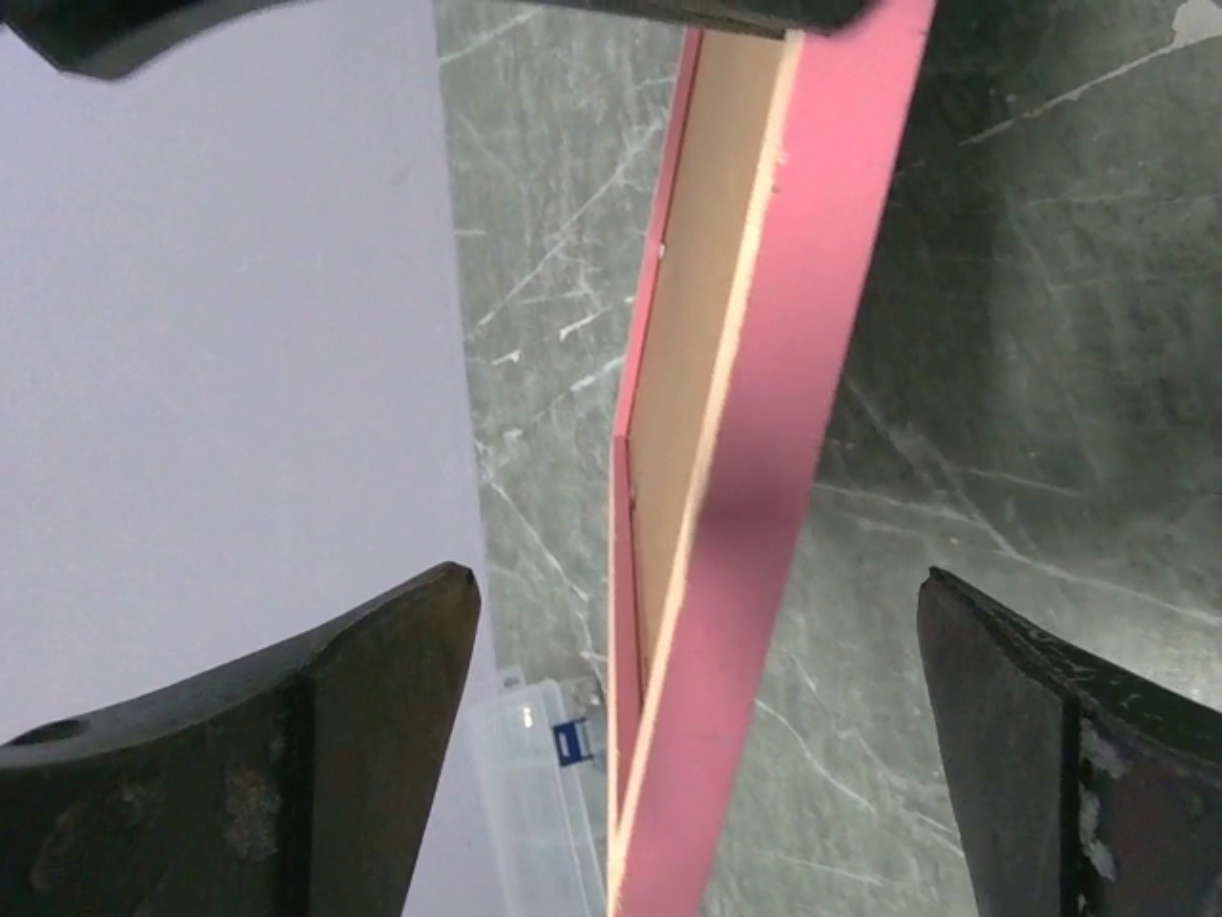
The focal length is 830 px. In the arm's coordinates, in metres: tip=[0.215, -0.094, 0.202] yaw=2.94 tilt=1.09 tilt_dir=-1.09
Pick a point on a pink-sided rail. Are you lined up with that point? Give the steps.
Pink-sided rail: pixel (684, 702)
Going straight down, the gripper lands at: (744, 551)
Offset right in the image ≈ -0.011 m
Offset up in the image ≈ -0.032 m
Image right, in the arm's axes = (cos(yaw), sin(yaw)) = (cos(2.94), sin(2.94)) = (-0.980, 0.200)
Image up, in the arm's axes = (-sin(yaw), cos(yaw)) = (-0.200, -0.980)
Move = offset right * image right + offset up * image up = -0.011 * (-0.980, 0.200) + (-0.032) * (-0.200, -0.980) = (0.017, 0.029) m
New position = tip + move = (0.215, -0.094) + (0.017, 0.029) = (0.232, -0.065) m
Length of the move = sqrt(0.017^2 + 0.029^2) = 0.034 m
Lined up (within 0.02 m)? 0.034 >= 0.02, so no
